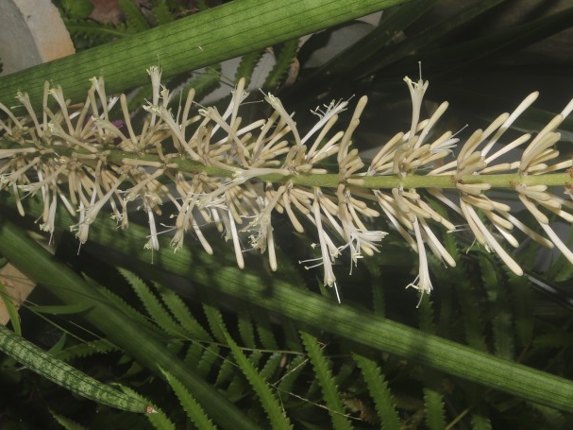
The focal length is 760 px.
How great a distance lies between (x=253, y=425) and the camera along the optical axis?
808 mm

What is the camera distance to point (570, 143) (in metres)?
1.01

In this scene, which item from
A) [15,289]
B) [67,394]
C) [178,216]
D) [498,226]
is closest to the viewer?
[498,226]

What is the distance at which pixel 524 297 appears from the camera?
0.96m

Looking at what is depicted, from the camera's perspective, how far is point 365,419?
3.36 ft

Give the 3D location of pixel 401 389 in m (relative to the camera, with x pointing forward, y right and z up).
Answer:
(1.07, 0.16, -0.24)

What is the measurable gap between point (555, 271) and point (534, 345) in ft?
0.34

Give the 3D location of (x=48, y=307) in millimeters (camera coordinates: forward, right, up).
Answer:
(777, -226, -87)

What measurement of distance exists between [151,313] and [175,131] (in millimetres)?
507

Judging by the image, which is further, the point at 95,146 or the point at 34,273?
the point at 34,273

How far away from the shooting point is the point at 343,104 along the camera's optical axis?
0.43 metres

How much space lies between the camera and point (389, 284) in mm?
1055

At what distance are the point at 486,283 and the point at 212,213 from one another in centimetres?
57

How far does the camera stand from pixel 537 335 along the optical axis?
1.10 m

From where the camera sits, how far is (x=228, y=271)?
72 centimetres

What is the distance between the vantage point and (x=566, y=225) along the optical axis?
989 mm

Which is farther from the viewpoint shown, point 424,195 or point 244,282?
point 244,282

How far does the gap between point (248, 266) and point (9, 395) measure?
55cm

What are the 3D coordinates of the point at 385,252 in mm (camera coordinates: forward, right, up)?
(871, 114, -43)

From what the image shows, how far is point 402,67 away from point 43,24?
436 mm

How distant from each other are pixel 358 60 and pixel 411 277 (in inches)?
12.5

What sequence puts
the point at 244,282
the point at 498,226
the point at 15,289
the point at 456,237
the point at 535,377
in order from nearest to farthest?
the point at 498,226, the point at 535,377, the point at 244,282, the point at 15,289, the point at 456,237

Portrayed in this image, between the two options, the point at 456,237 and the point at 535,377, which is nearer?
the point at 535,377
